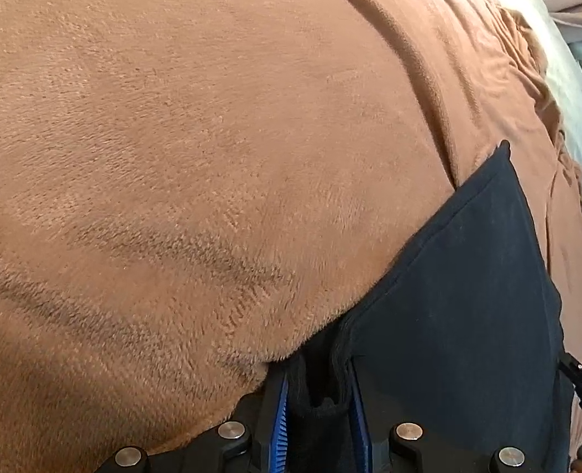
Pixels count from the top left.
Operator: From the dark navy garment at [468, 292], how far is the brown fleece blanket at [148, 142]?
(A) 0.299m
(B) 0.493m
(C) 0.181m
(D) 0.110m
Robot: (C)
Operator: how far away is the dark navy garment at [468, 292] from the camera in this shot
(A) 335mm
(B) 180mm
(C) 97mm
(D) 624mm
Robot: (B)
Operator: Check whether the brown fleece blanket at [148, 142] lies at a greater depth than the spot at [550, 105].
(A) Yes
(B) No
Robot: (B)
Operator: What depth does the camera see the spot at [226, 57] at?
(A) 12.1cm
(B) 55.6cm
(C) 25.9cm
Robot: (A)
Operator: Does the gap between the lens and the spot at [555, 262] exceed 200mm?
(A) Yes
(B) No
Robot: (A)
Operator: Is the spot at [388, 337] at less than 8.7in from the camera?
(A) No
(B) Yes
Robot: (B)
